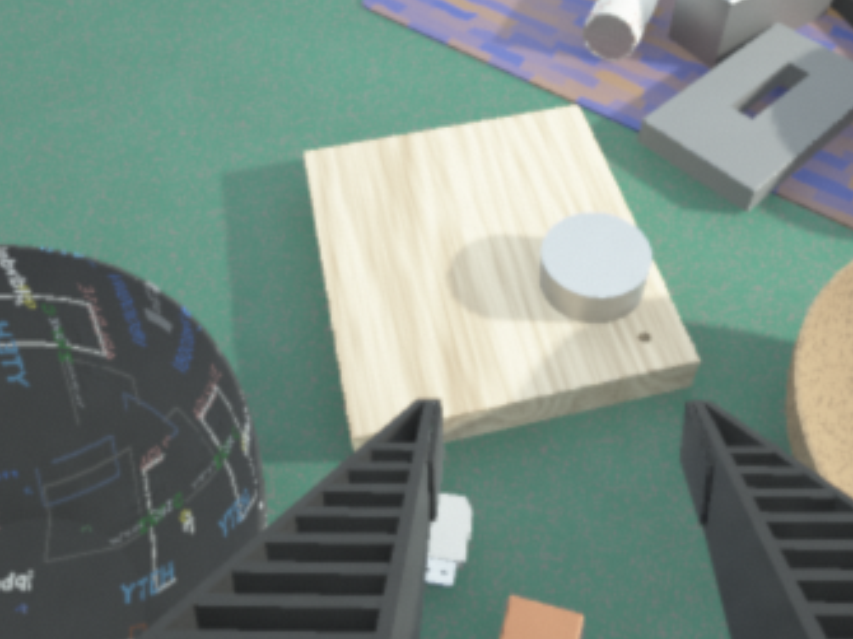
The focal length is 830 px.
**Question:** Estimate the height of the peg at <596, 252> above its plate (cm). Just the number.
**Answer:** 2.0

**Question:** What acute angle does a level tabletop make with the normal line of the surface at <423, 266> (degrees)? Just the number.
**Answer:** 90

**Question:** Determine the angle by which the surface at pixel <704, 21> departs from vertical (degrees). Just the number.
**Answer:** 0

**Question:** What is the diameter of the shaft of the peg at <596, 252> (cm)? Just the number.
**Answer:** 4.8

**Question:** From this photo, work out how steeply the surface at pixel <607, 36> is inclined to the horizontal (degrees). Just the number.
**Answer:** 90

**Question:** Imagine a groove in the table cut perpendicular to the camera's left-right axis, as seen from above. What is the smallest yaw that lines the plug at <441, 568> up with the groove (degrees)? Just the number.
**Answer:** 17

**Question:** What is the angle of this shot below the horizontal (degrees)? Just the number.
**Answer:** 55

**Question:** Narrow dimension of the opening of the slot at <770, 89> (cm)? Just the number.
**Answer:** 1.5

